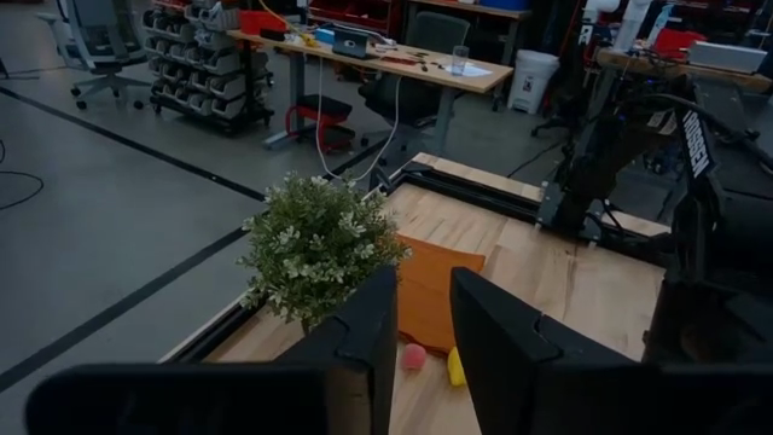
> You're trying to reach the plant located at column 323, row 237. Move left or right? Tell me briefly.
Left for the plant located at column 323, row 237.
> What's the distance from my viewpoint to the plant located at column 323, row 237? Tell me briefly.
Close to 40.9 centimeters.
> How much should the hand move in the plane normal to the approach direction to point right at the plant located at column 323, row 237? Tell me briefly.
Go 8.0 centimeters to the left and 10.0 centimeters down.
